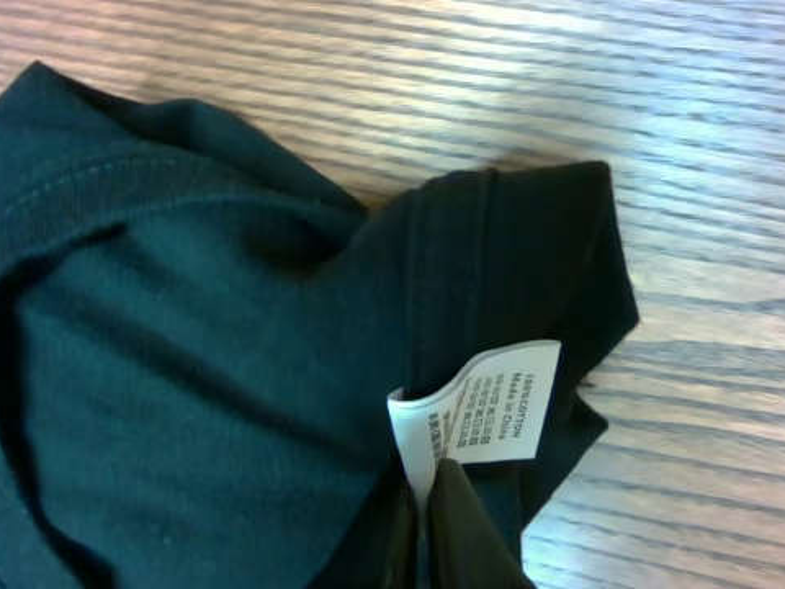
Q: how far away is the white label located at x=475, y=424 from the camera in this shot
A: Approximately 3.8 in.
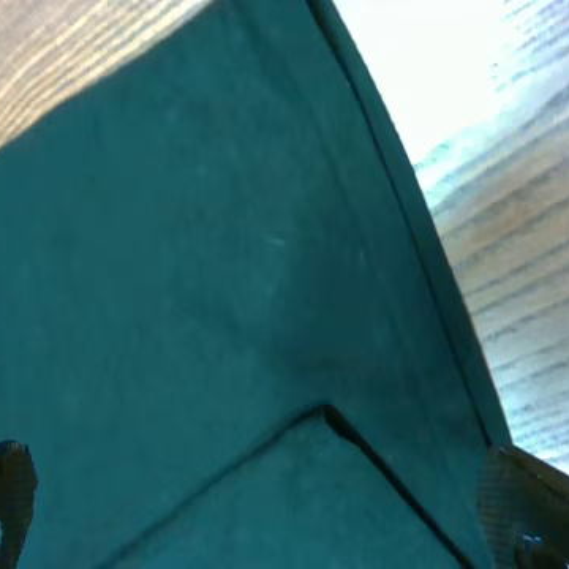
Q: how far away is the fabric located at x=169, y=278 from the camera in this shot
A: Approximately 9.1 in.
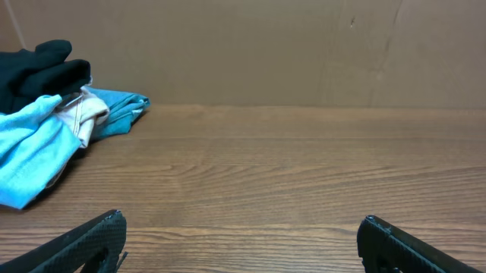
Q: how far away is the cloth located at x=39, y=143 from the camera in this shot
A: Approximately 12.9 in.
